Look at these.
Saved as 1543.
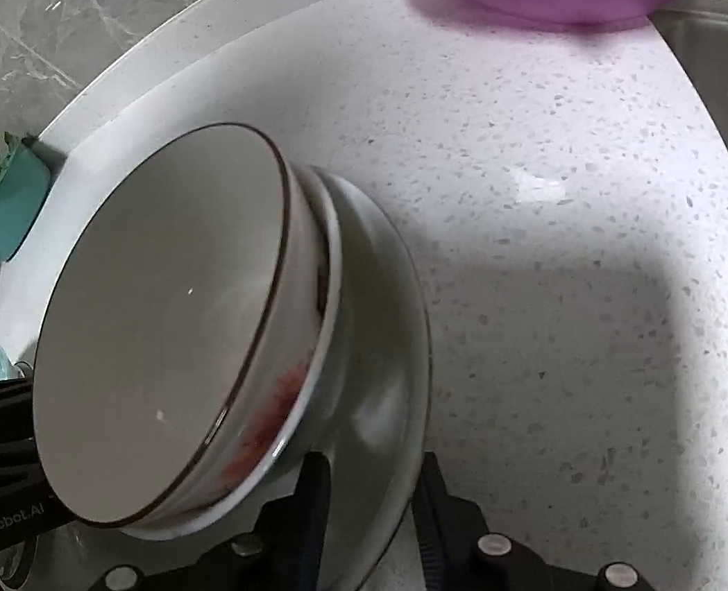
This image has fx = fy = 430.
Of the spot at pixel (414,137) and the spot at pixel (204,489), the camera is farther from the spot at pixel (414,137).
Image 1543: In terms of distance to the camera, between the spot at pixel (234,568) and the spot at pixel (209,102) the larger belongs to the spot at pixel (209,102).
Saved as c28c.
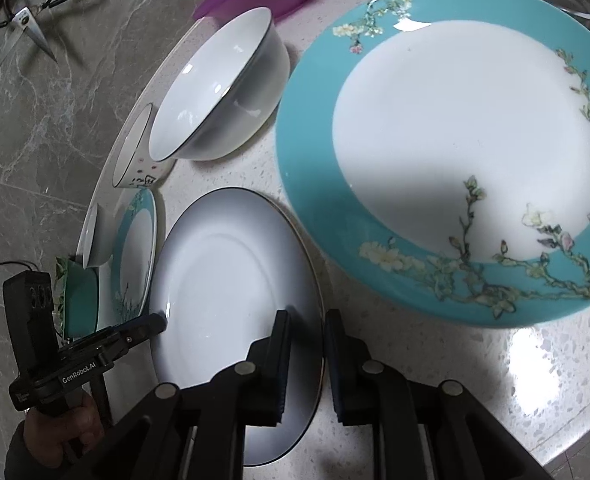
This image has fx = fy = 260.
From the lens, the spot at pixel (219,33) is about 23.6 centimeters away.
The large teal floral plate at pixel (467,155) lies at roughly 10.3 centimeters from the camera.
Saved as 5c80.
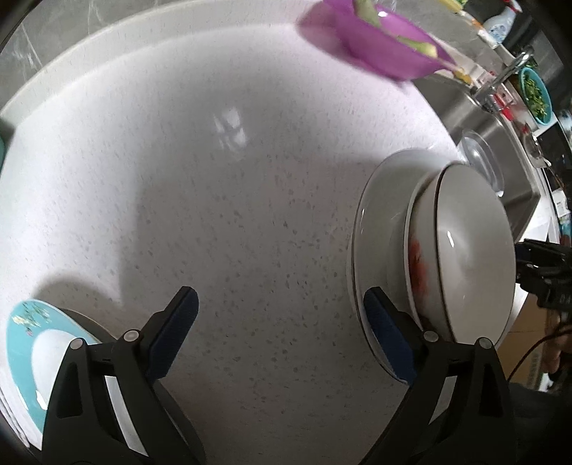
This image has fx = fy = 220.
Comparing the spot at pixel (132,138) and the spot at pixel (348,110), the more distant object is the spot at pixel (348,110).
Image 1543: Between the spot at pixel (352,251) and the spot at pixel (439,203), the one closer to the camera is the spot at pixel (352,251).
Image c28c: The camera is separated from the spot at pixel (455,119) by 10.9 centimeters.
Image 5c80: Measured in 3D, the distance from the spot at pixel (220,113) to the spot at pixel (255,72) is 9.7 centimeters.
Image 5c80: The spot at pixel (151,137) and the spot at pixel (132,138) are 2.3 centimeters apart.
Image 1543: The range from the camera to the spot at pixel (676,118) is 14.6 centimeters.
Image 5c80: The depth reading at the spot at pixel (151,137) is 18.0 centimeters.
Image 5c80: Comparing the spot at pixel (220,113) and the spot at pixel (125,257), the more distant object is the spot at pixel (220,113).
